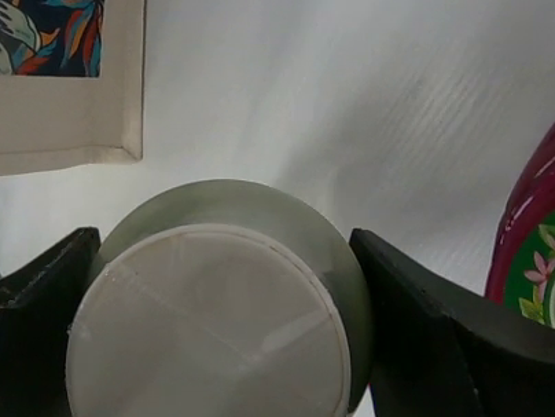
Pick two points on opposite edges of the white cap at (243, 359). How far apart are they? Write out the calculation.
Actual size ≈ 4.8 cm
Edge pixels: (68, 359), (349, 359)
Size in pixels = 349 - 68 = 281 px
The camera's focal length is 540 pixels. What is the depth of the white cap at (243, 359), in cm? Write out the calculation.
Depth = focal length * actual size / size in pixels = 540 * 4.8 / 281 = 9.2 cm
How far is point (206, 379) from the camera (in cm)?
9.1
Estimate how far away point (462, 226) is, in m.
0.23
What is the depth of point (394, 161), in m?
0.24
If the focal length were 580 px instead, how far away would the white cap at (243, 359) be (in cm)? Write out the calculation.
Depth = focal length * actual size / size in pixels = 580 * 4.8 / 281 = 9.9 cm
